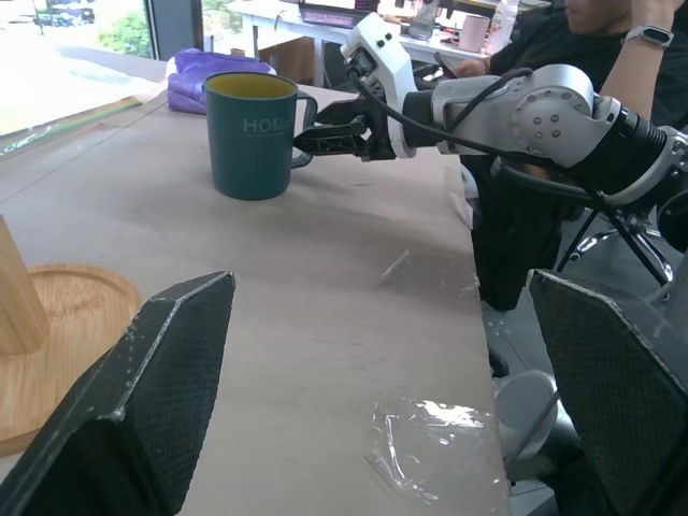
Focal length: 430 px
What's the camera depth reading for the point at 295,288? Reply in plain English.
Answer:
The point at 295,288 is at a depth of 29.0 centimeters.
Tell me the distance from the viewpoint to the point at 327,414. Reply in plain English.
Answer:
The range from the camera to the point at 327,414 is 22.0 centimeters.
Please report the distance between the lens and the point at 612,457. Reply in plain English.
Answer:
Along the camera's viewing axis, the point at 612,457 is 7.1 centimeters out.
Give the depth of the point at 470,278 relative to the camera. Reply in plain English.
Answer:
The scene depth at the point at 470,278 is 32.4 centimeters.
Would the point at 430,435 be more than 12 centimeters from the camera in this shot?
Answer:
yes
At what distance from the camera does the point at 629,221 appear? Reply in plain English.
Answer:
The point at 629,221 sits 38.0 centimeters from the camera.
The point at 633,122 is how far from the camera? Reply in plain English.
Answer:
The point at 633,122 sits 28.6 centimeters from the camera.
